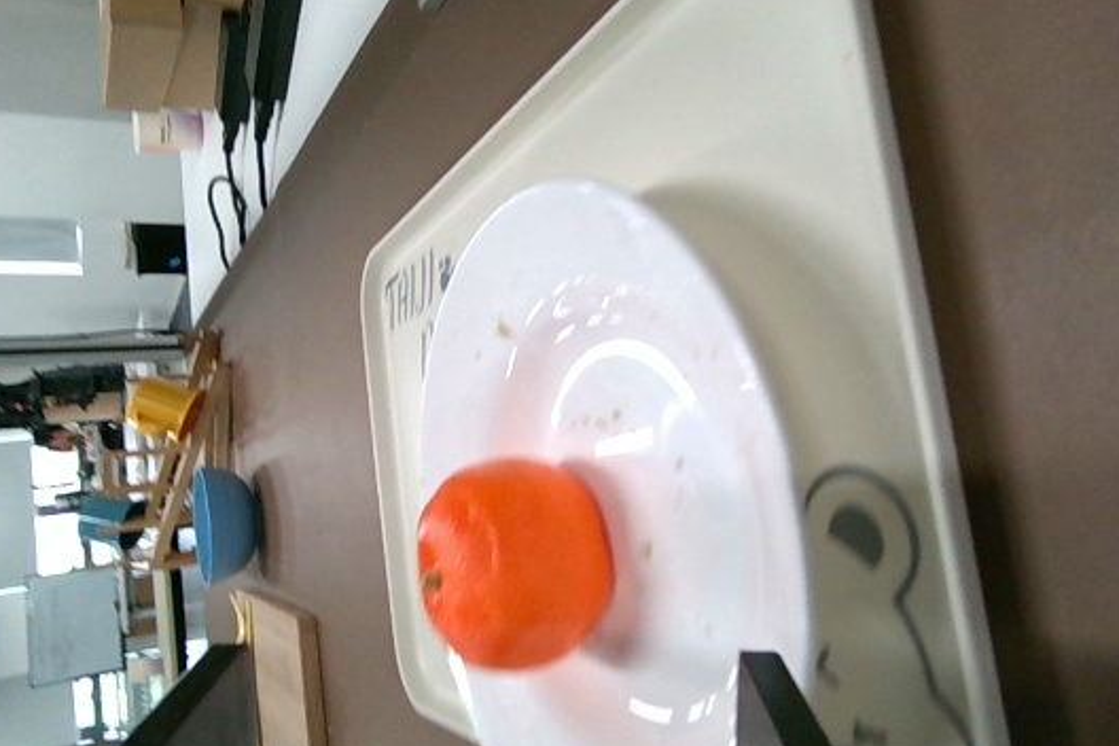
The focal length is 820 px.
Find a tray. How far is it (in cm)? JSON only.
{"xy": [723, 96], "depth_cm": 24.0}
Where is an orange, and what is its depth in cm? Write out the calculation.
Position in the image: (516, 558)
Edge pixels: (500, 459), (529, 665)
Apparent size = √((529 - 500)² + (665 - 459)²) = 208 px
Real size ≈ 7.1 cm
Depth = focal length · real size / apparent size = 820 · 7.1 / 208 = 28.0 cm
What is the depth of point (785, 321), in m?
0.223
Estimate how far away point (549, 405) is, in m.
0.319
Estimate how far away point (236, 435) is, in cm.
101.7
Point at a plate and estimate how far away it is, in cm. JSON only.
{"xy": [590, 354], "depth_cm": 29.2}
